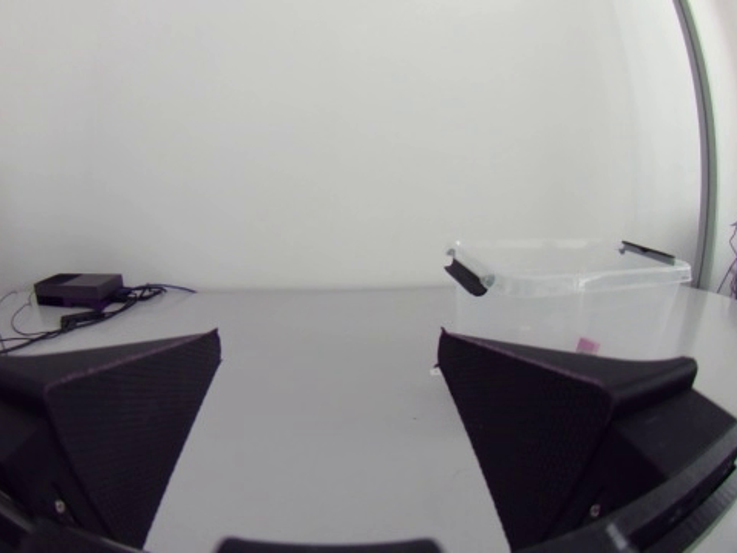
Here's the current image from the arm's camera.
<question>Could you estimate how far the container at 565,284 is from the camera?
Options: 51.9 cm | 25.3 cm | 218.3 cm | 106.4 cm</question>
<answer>25.3 cm</answer>
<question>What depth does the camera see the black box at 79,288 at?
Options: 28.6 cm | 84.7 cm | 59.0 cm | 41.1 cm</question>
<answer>59.0 cm</answer>
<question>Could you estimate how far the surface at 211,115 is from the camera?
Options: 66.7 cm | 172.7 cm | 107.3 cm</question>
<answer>66.7 cm</answer>
